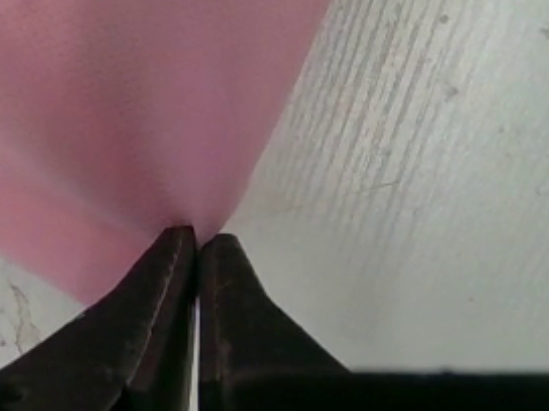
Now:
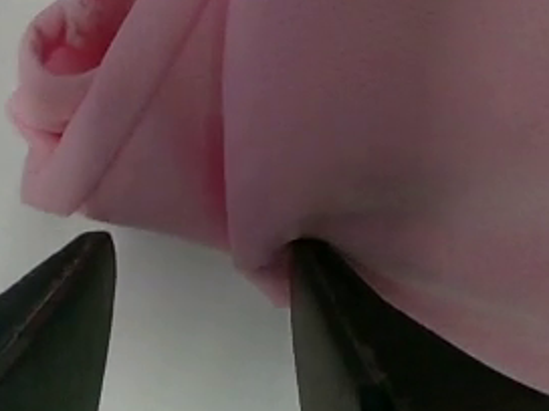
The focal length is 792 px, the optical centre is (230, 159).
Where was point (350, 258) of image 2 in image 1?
moved
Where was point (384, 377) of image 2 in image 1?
on the gripper
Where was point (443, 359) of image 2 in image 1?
on the gripper
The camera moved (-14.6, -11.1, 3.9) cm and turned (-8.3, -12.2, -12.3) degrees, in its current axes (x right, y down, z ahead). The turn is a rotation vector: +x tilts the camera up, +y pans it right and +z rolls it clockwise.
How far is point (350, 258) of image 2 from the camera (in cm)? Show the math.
Match in image 1: it moved, so can't triangulate
Depth: about 14.2 cm
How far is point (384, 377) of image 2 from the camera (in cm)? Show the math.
Match in image 1: it moves with the camera, so can't triangulate
Depth: about 8.0 cm
